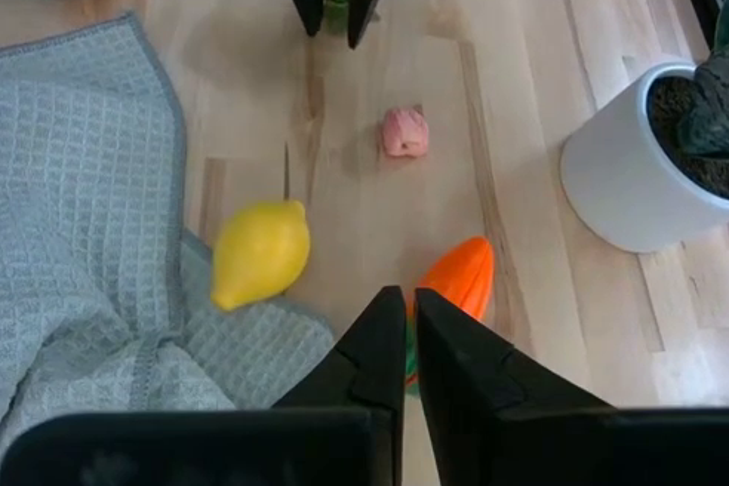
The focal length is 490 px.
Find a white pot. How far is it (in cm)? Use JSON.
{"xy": [640, 205], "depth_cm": 27.6}
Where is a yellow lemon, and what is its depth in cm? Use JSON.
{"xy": [263, 243], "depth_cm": 22.1}
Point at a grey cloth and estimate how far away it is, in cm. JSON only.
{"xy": [61, 320], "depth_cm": 17.3}
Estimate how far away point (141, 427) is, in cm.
3.5
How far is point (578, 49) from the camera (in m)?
0.374
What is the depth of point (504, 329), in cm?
27.3
